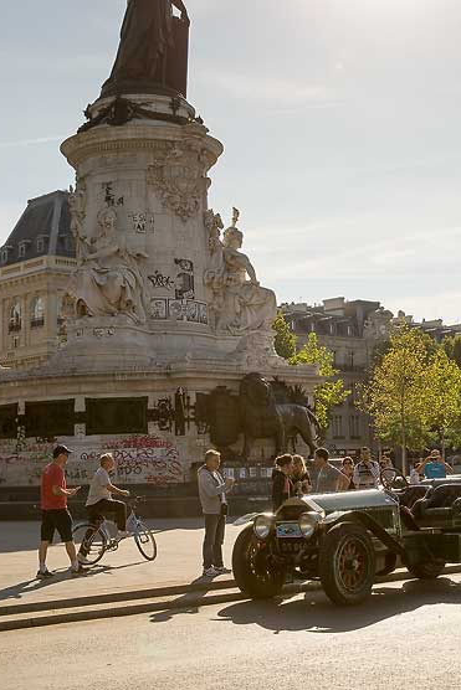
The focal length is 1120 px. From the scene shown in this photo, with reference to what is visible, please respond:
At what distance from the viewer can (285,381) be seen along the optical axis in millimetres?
33880

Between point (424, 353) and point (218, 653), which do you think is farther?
point (424, 353)

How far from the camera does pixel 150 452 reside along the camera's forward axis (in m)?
30.1

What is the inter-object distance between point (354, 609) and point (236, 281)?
24.2 meters

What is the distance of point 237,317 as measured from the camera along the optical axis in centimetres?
3628

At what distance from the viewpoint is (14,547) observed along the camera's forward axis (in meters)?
19.9

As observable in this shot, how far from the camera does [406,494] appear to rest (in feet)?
49.8

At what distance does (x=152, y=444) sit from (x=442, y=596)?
56.1ft

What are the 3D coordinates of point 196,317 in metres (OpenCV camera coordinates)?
(-1.03, -0.86, 34.47)

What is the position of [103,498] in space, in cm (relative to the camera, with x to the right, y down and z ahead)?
(-196, 237, 1754)

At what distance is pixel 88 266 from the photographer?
3309 centimetres

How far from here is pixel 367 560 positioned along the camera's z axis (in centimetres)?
1330

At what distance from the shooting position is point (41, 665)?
9.83m

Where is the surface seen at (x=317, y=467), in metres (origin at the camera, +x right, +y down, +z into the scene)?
(1.36, 1.91, 17.68)

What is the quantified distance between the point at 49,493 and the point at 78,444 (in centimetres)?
1433

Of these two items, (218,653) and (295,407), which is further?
(295,407)

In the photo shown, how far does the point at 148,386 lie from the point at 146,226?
5.71m

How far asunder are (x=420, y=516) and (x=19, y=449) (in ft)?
61.7

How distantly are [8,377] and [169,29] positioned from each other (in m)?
13.2

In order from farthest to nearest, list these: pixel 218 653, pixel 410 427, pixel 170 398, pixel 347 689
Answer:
1. pixel 410 427
2. pixel 170 398
3. pixel 218 653
4. pixel 347 689

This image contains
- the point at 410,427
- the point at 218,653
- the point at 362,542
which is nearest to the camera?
the point at 218,653

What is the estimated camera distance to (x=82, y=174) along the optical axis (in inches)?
1377
